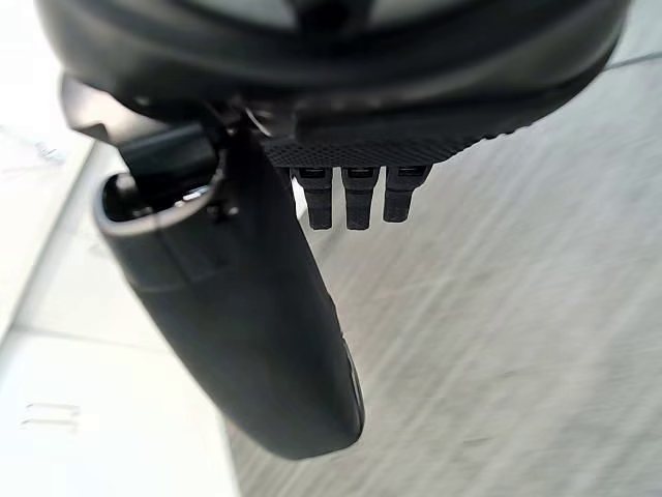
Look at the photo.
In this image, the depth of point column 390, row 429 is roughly 75.2 centimetres.
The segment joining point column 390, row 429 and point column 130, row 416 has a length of 86.0 centimetres.
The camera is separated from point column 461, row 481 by 60.8 centimetres.
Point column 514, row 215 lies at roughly 73.1 centimetres from the camera.
